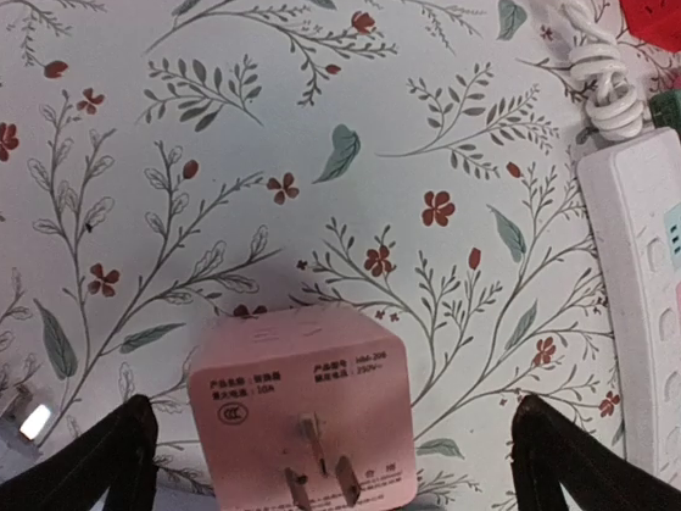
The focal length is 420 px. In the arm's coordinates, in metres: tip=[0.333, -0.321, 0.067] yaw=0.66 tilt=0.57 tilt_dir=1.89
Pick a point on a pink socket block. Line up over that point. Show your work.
Pink socket block: at (319, 364)
Where the gripper would land: (327, 413)
Gap right in the picture ≈ -0.002 m
Gap up in the picture ≈ 0.014 m
Picture right, in the arm's axes = (cos(yaw), sin(yaw)) = (cos(0.66), sin(0.66)) = (0.790, 0.613)
Picture up, in the arm's axes = (-sin(yaw), cos(yaw)) = (-0.613, 0.790)
Move = gap right × picture right + gap up × picture up = -0.002 × (0.790, 0.613) + 0.014 × (-0.613, 0.790) = (-0.010, 0.010) m
Goal = tip + move = (0.333, -0.321) + (-0.010, 0.010) = (0.323, -0.311) m
Distance to move = √((-0.010)² + 0.010²) = 0.014 m
Already lined up (within 0.02 m)? 0.014 < 0.02, so yes
